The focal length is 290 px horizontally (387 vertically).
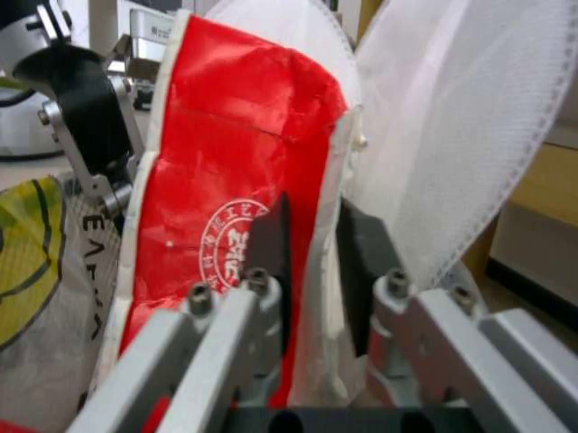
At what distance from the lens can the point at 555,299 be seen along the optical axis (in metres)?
0.872

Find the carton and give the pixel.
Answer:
[241,145]

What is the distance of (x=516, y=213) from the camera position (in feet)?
3.188

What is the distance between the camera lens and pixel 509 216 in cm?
99.1

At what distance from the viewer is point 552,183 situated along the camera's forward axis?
65.8 centimetres

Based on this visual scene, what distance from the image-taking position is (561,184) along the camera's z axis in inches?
25.39

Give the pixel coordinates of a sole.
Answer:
(457, 114)

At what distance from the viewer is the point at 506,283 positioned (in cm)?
96.0
